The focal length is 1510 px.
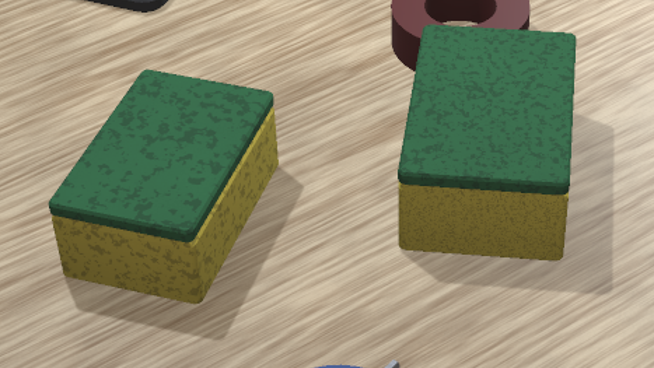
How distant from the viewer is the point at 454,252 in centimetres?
56.8

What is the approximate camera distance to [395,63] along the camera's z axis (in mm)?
665

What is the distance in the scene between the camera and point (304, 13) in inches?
27.46

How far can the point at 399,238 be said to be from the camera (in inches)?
22.42

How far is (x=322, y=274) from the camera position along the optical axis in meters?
0.57

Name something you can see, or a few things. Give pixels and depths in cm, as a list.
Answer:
- sponge (488, 143): 55.8 cm

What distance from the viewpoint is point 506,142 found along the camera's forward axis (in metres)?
0.56

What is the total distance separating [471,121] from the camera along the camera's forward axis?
22.39 inches

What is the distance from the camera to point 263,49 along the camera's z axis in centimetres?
67.7
